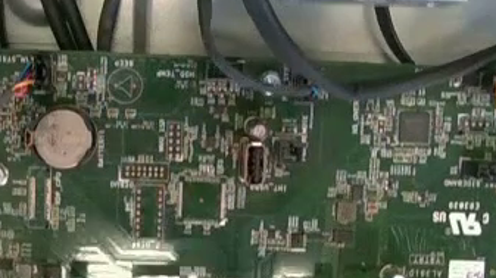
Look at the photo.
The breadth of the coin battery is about 2 centimeters.
